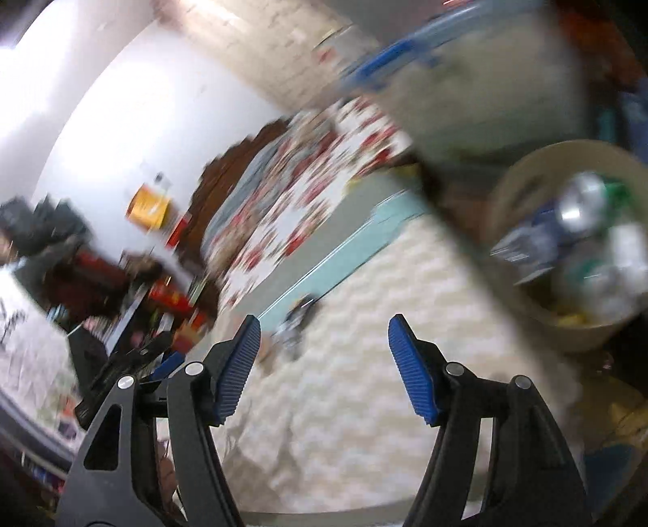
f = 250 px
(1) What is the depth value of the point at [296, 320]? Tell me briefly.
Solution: The camera depth at the point at [296, 320] is 0.34 metres.
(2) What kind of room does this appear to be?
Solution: It appears to be a cluttered bedroom with a bed and a lot of belongings around it.
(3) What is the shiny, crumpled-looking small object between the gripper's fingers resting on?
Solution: The pale quilted surface
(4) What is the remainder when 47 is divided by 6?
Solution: The remainder is 5, because 6 times 7 is 42 and 47 minus 42 is 5.
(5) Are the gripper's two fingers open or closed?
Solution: The gripper's fingers are open, with a wide gap between them.
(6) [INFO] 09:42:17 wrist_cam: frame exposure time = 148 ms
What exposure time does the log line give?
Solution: The log line gives an exposure time of 148 ms.
